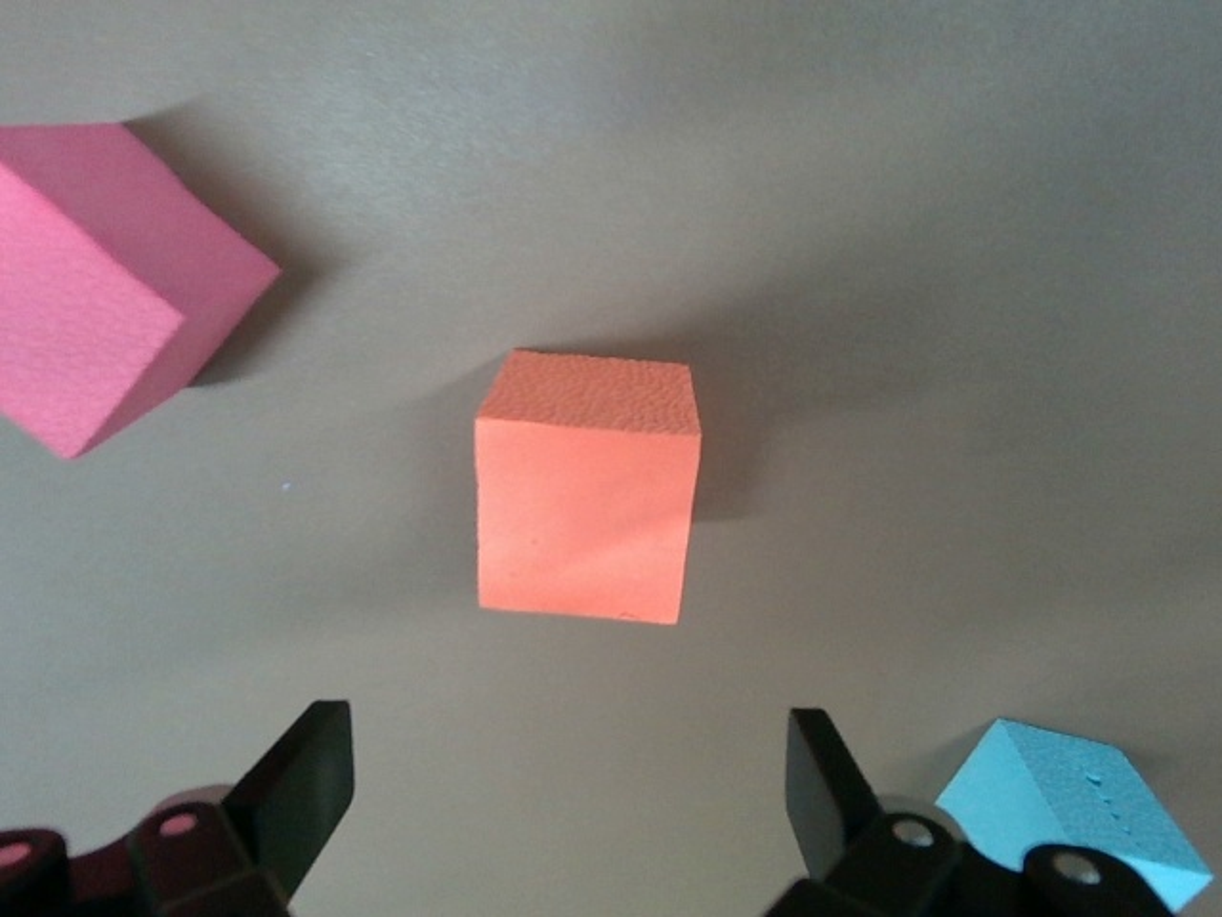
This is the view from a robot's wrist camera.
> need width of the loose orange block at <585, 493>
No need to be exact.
About 60mm across.
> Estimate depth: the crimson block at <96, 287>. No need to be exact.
Approximately 183mm.
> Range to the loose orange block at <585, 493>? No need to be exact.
Approximately 203mm.
